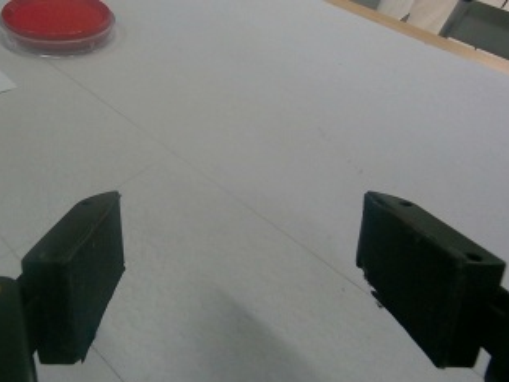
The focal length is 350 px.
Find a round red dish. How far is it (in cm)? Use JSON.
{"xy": [51, 26], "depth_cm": 24.5}
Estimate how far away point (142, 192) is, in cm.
17.4
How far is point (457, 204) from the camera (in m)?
0.196
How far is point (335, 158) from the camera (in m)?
0.209
